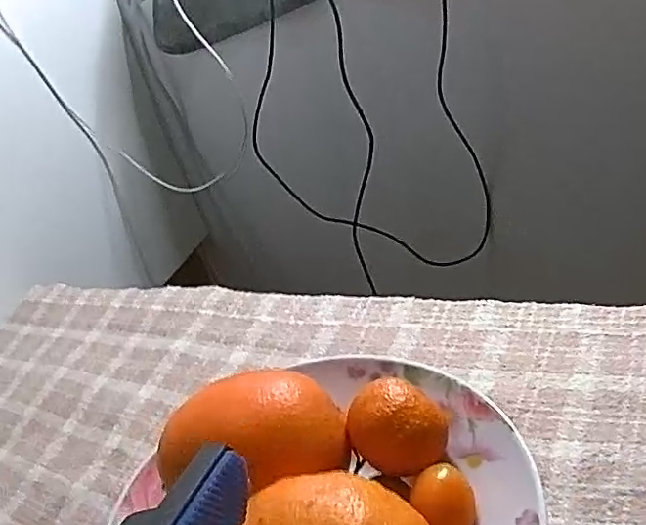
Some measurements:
Comparing how far the spot at x=591, y=369 and the spot at x=622, y=237 are from the camera, the farther is the spot at x=622, y=237.
The camera sees the spot at x=347, y=259 at a depth of 70.7 centimeters.
Between the spot at x=208, y=489 and the spot at x=382, y=138, the one that comes first in depth is the spot at x=208, y=489.
Of the spot at x=466, y=373 and the spot at x=535, y=94, the more remote from the camera is the spot at x=535, y=94.
